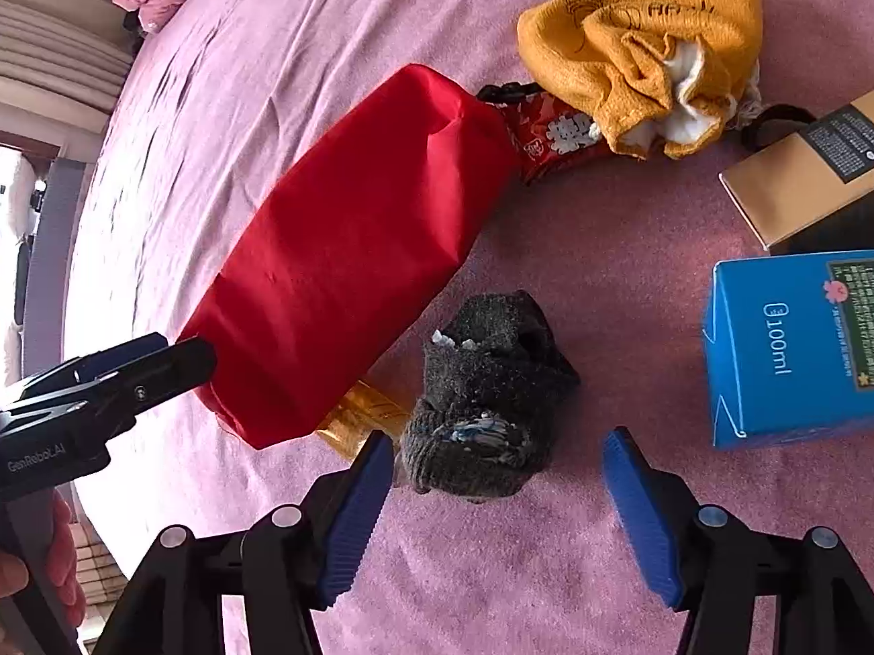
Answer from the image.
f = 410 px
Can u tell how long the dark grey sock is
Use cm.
~7.3 cm

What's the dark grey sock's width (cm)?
~4.7 cm

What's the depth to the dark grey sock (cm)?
~12.5 cm

